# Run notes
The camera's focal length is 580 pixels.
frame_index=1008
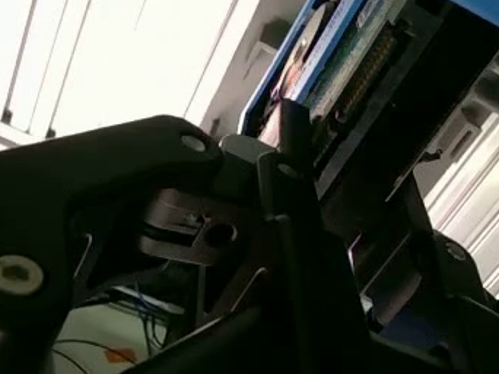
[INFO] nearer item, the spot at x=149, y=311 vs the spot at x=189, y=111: The spot at x=189, y=111
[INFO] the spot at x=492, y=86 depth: 42.9cm
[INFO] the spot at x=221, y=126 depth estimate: 49.7cm
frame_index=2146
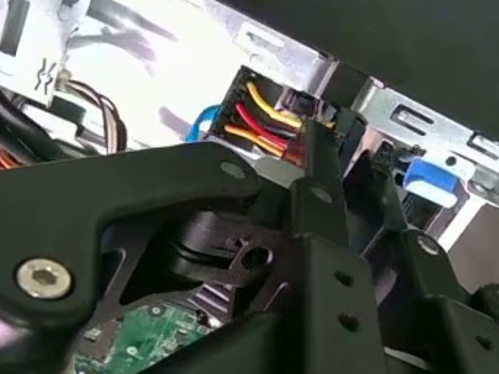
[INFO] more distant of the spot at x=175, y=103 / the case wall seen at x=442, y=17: The spot at x=175, y=103
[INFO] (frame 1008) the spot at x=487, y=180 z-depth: 50.1cm
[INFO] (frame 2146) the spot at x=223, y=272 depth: 11.6cm
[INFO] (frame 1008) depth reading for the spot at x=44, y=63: 49.4cm
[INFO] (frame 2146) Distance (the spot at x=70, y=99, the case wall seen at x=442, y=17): 24.7cm
